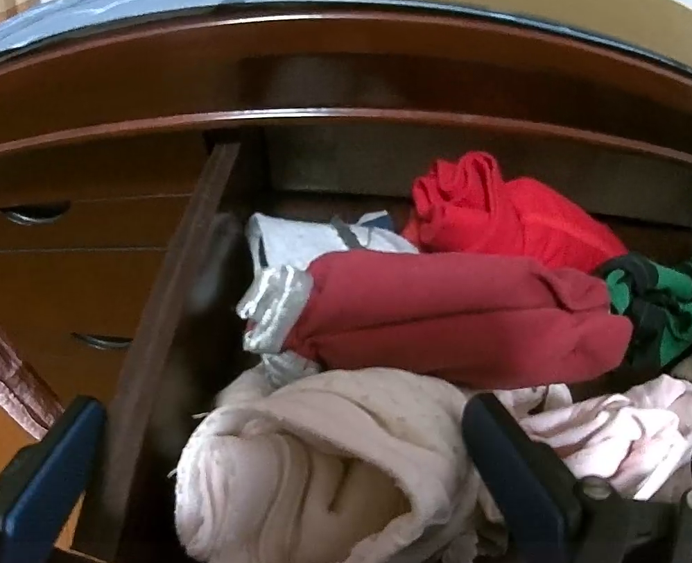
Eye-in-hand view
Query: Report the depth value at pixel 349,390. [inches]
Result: It's roughly 4.2 in from the lens.
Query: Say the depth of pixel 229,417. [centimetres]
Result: 9.7 cm, roughly.
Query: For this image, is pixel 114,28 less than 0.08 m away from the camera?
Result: no
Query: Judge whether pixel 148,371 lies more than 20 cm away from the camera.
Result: no
